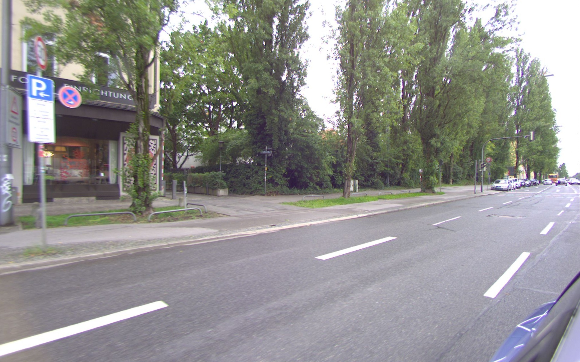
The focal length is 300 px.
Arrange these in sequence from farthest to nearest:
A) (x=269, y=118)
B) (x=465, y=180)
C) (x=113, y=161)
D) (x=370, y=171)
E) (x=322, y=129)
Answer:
(x=465, y=180), (x=370, y=171), (x=322, y=129), (x=269, y=118), (x=113, y=161)

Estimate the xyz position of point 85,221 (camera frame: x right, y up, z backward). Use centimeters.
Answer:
(-649, -137, -971)

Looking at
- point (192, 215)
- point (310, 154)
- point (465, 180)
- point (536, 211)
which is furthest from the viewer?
point (465, 180)

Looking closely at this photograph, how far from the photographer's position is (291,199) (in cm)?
1843

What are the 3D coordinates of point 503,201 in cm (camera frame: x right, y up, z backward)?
(1358, -147, -1877)

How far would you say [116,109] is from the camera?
14308 millimetres

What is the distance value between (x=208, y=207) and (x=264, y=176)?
27.7 feet

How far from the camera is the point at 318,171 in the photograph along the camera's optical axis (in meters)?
25.4

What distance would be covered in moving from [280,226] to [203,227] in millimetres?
2343

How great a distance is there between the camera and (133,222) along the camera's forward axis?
9.44m

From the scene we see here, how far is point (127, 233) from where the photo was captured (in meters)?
7.70

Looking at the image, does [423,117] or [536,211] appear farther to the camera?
[423,117]

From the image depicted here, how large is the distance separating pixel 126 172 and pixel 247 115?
1326 cm

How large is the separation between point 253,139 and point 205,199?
646 cm

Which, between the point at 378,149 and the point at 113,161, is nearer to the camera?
the point at 113,161

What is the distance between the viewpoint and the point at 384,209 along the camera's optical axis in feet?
46.5

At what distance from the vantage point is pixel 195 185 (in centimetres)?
2352

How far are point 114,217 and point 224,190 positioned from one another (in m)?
10.5

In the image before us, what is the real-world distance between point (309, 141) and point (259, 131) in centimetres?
384

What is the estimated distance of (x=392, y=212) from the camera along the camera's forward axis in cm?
1372

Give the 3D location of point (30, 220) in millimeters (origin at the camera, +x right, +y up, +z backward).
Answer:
(-8065, -1324, -9465)

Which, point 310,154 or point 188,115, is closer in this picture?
point 310,154

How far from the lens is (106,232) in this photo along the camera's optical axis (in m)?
7.82
